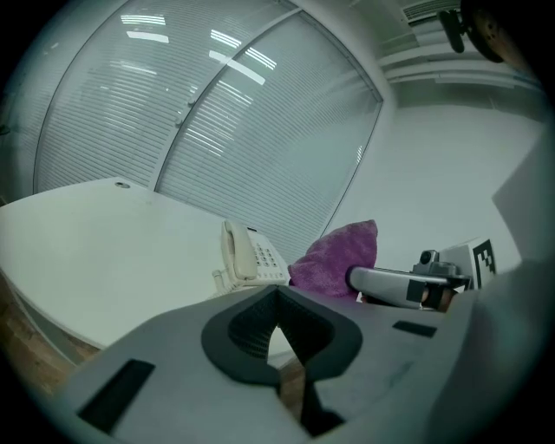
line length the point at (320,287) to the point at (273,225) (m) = 0.687
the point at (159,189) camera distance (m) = 0.486
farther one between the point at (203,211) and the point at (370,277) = point at (203,211)
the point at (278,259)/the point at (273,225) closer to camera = point at (278,259)
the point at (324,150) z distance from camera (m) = 0.760
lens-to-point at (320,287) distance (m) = 0.123
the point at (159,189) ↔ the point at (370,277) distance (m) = 0.788
